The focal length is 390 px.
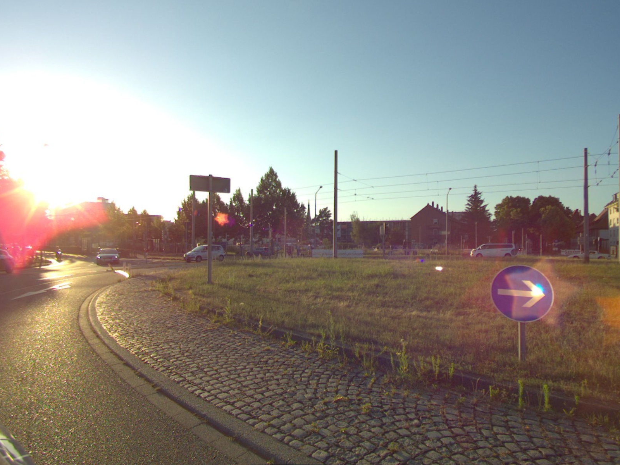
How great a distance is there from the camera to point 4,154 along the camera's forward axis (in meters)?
30.1

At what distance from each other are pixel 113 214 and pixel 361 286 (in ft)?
194

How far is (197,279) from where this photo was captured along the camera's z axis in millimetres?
12988

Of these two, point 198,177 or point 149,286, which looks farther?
point 149,286

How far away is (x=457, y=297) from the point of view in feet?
26.6

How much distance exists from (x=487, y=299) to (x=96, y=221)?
242 feet

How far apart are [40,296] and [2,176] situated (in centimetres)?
2507

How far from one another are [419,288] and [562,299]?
18.2ft

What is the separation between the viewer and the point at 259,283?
38.2ft

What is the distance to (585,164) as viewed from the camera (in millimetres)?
30621

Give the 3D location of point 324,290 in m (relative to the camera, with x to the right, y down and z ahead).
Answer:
(0.35, 1.37, 9.32)

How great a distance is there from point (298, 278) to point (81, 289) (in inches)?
284

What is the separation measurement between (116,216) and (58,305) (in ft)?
184

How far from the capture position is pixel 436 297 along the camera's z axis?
800 centimetres

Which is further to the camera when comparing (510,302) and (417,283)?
(417,283)

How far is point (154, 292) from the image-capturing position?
1074 cm

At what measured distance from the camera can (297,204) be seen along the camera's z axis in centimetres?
6868

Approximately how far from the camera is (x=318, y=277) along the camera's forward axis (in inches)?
520

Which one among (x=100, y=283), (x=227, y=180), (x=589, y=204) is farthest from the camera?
(x=589, y=204)

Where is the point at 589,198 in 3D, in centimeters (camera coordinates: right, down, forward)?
(2137, -257, 3042)

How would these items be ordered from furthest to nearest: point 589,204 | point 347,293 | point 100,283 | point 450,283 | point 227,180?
point 589,204, point 100,283, point 227,180, point 450,283, point 347,293

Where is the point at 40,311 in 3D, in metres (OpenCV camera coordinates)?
(-5.96, 1.69, 8.33)

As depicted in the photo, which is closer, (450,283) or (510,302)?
(510,302)
